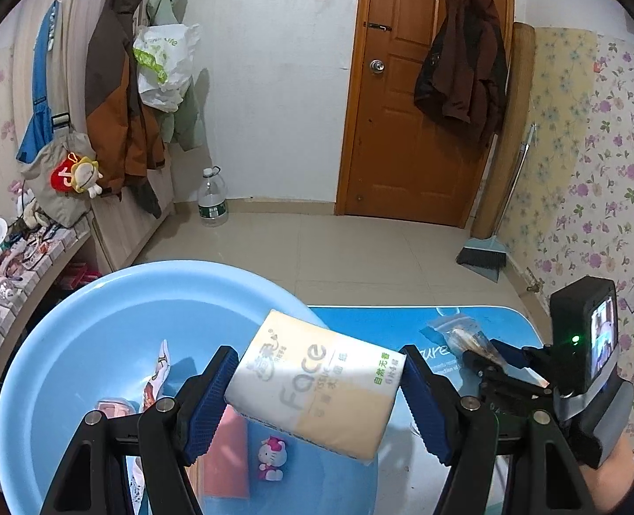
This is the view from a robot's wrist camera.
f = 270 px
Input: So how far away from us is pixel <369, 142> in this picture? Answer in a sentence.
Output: The distance between the lens and pixel <369, 142> is 53.2 in.
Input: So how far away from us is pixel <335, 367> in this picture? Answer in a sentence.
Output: The distance between the lens and pixel <335, 367> is 3.8 in.
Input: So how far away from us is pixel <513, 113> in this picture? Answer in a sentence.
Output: The distance between the lens and pixel <513, 113> is 40.8 in.
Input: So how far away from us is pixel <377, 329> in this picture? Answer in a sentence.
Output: The distance between the lens and pixel <377, 329> is 11.0 in.
